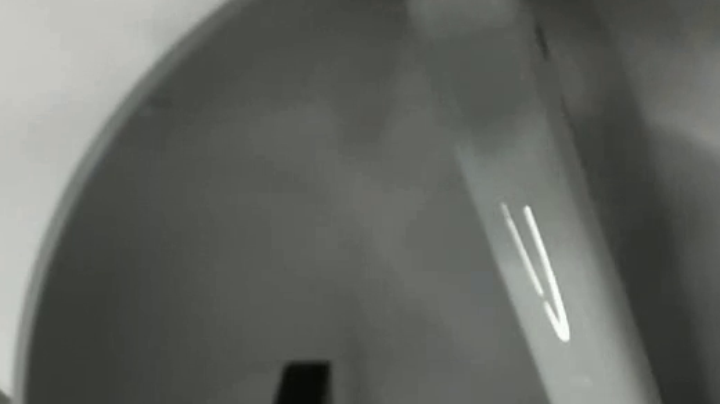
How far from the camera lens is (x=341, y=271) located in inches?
7.55

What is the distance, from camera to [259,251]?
175mm

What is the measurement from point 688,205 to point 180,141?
0.096m

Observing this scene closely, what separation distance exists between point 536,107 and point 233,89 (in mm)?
42

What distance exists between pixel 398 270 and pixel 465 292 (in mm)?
14

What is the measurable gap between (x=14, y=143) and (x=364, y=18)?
9.6 cm

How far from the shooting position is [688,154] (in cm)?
18.3

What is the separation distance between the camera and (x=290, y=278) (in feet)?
0.602

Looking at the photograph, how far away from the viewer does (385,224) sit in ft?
0.634

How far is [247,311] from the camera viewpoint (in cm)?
17.7

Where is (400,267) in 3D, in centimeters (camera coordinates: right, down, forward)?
(0.8, 1.3, 19.7)

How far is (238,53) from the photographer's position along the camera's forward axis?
13.6 centimetres

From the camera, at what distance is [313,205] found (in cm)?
18.2

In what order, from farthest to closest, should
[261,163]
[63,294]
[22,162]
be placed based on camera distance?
[22,162] → [261,163] → [63,294]

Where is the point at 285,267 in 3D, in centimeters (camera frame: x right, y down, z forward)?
(-1.3, 1.2, 18.2)

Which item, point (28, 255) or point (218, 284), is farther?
point (28, 255)

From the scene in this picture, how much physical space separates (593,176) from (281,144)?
60 millimetres

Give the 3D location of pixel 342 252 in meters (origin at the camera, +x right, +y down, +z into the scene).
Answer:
(-0.003, 0.010, 0.191)

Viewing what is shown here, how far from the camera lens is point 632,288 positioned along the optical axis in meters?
0.192

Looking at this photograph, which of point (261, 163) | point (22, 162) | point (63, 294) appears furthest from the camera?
point (22, 162)

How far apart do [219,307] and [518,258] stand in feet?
0.172

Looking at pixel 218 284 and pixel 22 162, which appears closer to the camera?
pixel 218 284

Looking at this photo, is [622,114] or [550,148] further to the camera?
[622,114]
